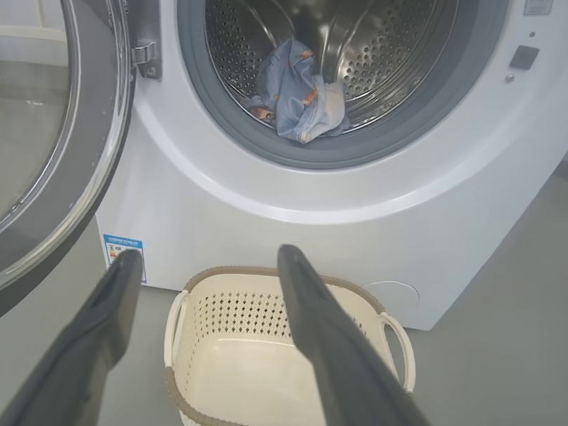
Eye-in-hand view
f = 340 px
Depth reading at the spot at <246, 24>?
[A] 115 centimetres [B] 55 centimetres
B
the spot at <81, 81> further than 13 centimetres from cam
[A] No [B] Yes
B
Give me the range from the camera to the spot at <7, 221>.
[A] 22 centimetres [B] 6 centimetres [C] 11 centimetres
A
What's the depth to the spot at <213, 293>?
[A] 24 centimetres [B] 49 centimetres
B
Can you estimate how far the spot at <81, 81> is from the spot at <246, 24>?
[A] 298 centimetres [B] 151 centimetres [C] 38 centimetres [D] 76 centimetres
C
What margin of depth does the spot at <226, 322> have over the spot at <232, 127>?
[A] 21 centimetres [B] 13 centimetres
B
